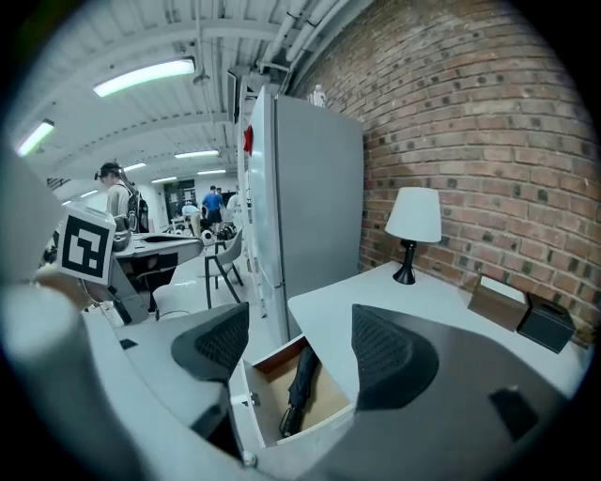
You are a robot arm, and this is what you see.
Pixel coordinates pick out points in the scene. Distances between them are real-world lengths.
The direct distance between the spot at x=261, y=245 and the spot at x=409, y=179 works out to 31.1 inches.
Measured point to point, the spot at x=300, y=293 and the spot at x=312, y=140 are 28.0 inches apart.
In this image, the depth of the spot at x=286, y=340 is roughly 28.6 inches.
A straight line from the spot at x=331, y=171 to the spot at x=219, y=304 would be 62.3 inches long.
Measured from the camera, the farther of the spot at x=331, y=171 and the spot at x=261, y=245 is the spot at x=261, y=245.
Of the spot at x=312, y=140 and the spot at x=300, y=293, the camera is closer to the spot at x=312, y=140.
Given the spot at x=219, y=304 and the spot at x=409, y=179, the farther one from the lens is the spot at x=219, y=304.
